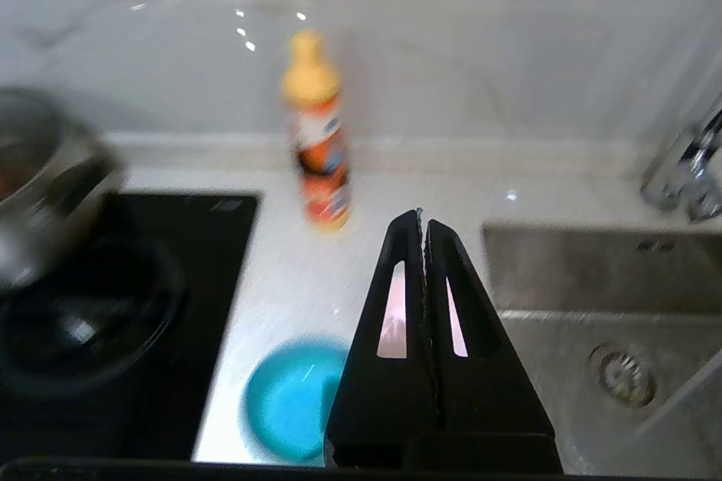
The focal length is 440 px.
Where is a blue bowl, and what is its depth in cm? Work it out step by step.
Position in the image: (292, 399)
Edges: (275, 455), (304, 340)
Size in the image = sqrt((304 - 275)^2 + (455 - 340)^2) = 119 px
Actual size: about 10.4 cm
Depth = focal length * actual size / size in the image = 440 * 10.4 / 119 = 38.5 cm
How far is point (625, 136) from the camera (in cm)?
60.3
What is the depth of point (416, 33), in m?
0.520
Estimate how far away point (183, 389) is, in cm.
42.6
